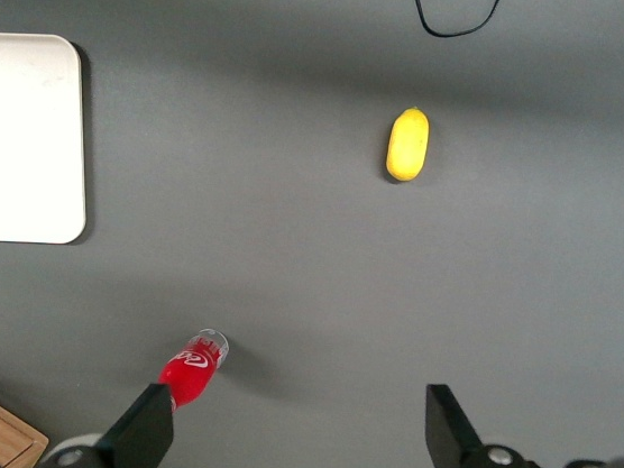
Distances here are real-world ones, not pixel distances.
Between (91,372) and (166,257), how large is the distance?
0.195m

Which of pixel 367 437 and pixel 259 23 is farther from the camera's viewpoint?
pixel 367 437

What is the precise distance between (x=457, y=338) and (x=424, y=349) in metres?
0.046

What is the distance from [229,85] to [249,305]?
28.2 cm

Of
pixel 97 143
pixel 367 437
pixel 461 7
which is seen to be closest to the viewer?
pixel 461 7

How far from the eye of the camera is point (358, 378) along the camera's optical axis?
60.7 centimetres

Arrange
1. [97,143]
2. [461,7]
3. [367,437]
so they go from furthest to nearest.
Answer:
[367,437] > [97,143] > [461,7]

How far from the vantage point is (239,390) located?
0.612 metres

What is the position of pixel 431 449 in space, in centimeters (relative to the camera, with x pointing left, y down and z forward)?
(-3.7, 6.6, 13.5)

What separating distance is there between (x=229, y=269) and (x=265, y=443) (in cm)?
25.4

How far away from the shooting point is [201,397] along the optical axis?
64.7 cm

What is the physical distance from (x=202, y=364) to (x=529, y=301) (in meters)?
0.424

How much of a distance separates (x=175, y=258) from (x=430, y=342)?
358mm

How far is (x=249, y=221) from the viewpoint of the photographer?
22.80 inches

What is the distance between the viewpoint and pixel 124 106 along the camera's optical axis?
56.3 cm

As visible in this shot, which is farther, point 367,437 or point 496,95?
point 367,437

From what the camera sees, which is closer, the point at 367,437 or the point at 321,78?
the point at 321,78

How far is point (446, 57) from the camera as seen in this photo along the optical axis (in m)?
0.542

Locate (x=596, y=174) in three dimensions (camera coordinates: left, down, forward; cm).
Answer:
(-35.9, -7.5, 55.9)

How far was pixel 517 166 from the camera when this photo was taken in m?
0.558

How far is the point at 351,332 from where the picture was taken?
59.7cm

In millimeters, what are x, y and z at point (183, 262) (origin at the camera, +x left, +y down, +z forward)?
(169, 37, 589)

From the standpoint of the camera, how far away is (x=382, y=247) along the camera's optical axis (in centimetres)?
57.9
